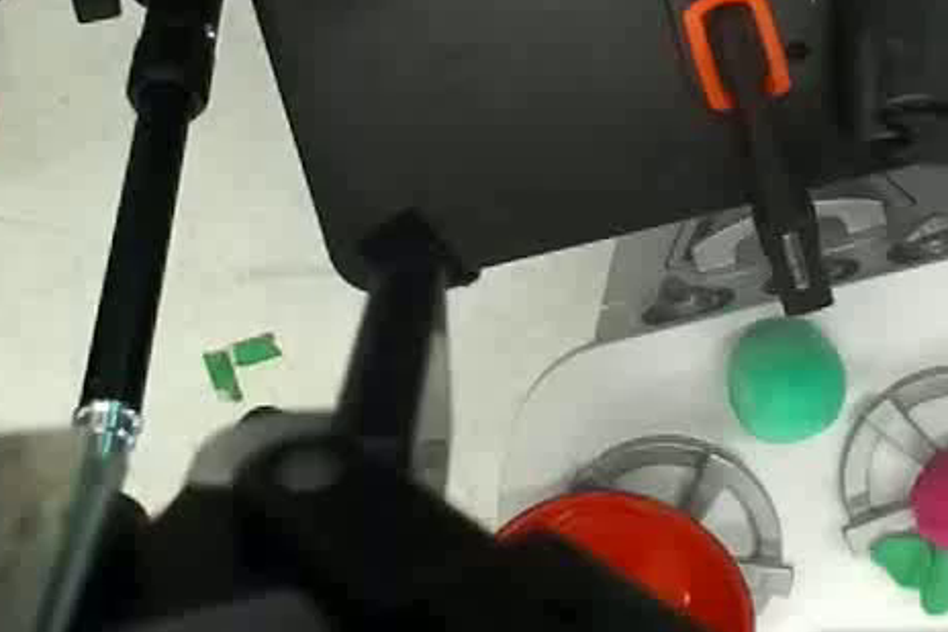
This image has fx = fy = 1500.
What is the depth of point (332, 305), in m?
1.40
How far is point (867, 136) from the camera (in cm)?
48.6
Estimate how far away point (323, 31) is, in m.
0.54
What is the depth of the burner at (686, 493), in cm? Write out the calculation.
Physical size ≈ 11.8 cm
Endpoints: (612, 448), (781, 552)
Apparent size = √((781 − 612)² + (552 − 448)²) = 198 px
Distance = focal length × physical size / apparent size = 1500 × 11.8 / 198 = 89.4 cm
